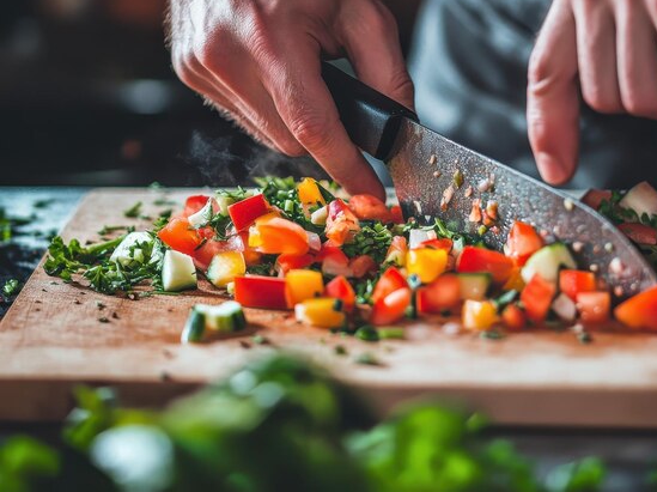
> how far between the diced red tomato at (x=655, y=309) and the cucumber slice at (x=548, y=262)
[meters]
0.060 meters
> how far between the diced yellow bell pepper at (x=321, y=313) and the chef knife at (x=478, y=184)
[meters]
0.122 meters
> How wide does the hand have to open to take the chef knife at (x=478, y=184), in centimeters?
4.3 centimeters
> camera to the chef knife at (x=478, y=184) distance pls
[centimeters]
75.8 centimeters
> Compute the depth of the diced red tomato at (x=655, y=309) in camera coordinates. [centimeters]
67.4 centimeters
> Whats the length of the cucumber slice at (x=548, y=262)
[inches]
1.1 inches
